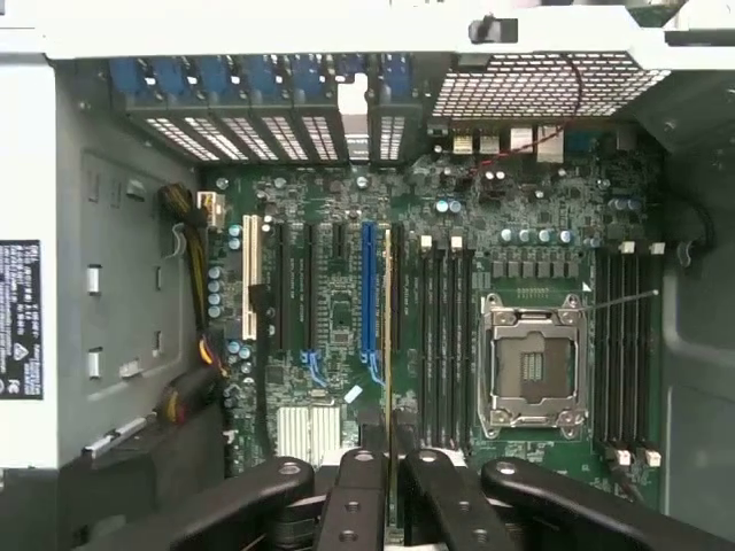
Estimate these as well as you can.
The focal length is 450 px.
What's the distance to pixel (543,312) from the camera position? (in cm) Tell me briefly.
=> The photo places pixel (543,312) at a depth of 31.8 cm.
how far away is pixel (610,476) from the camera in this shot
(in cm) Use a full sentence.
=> Relative to the camera, pixel (610,476) sits at a depth of 32.2 cm.
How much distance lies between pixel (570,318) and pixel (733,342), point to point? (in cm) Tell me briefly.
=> As the crow flies, pixel (570,318) to pixel (733,342) is 9.1 cm.
